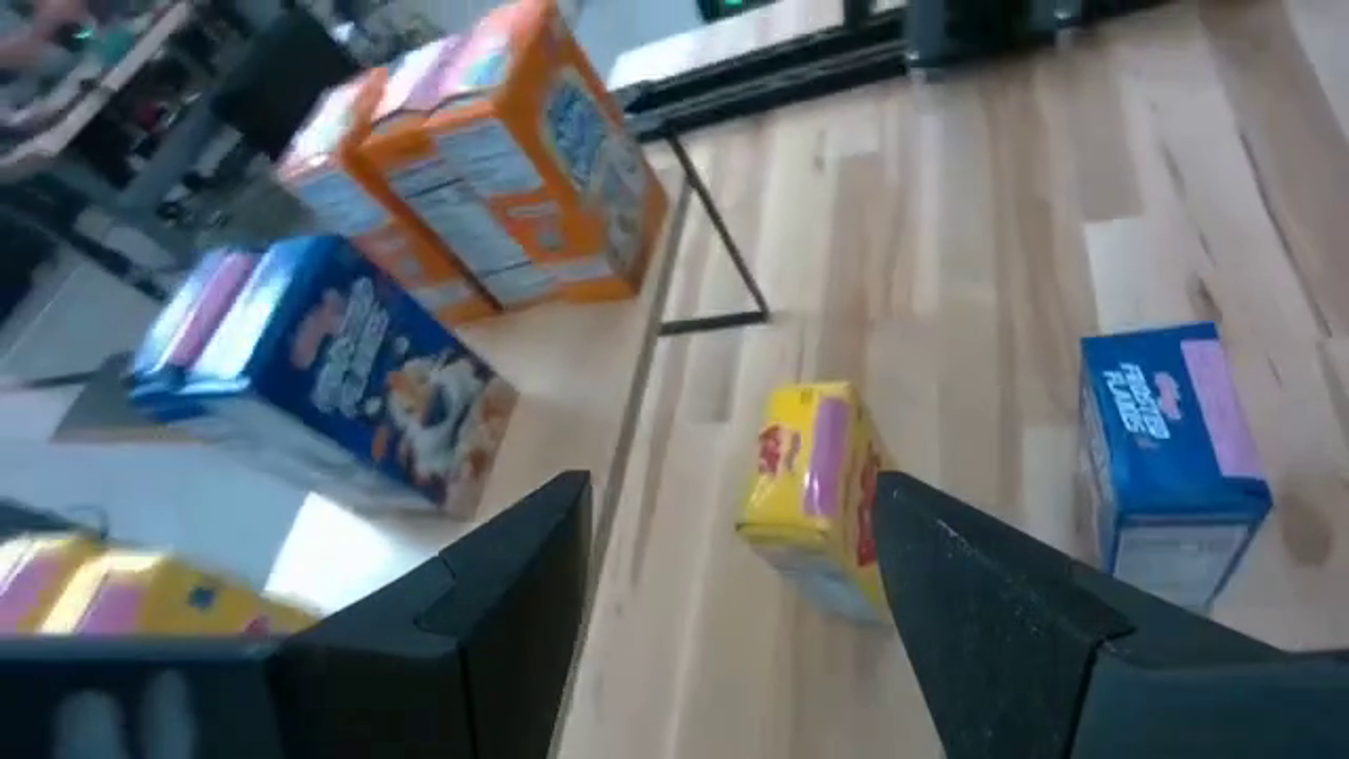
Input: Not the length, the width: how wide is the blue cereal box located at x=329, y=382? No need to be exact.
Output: Just about 12 cm.
